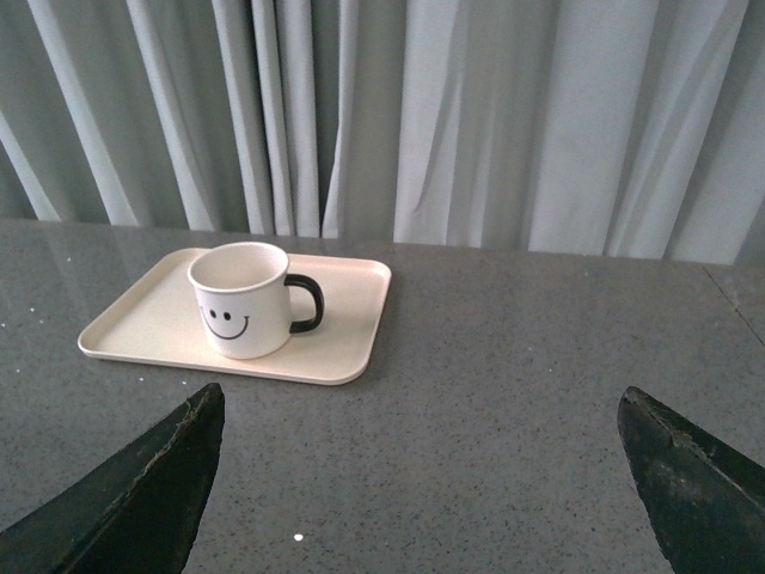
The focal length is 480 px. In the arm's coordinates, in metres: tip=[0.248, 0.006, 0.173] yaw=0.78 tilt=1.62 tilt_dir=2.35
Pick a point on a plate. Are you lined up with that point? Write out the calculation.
Plate: at (341, 324)
Going straight down, the gripper lands: below the picture
Offset right in the picture ≈ -0.059 m
Offset up in the picture ≈ 0.376 m
Picture right, in the arm's axes = (cos(yaw), sin(yaw)) = (cos(0.78), sin(0.78)) = (0.711, 0.703)
Picture up, in the arm's axes = (-sin(yaw), cos(yaw)) = (-0.703, 0.711)
Move = offset right × picture right + offset up × picture up = -0.059 × (0.711, 0.703) + 0.376 × (-0.703, 0.711) = (-0.306, 0.226) m
Target = tip + move = (0.248, 0.006) + (-0.306, 0.226) = (-0.058, 0.232) m
Distance to move = √((-0.306)² + 0.226²) = 0.380 m
Lined up (within 0.02 m)? 0.380 ≥ 0.02, so no
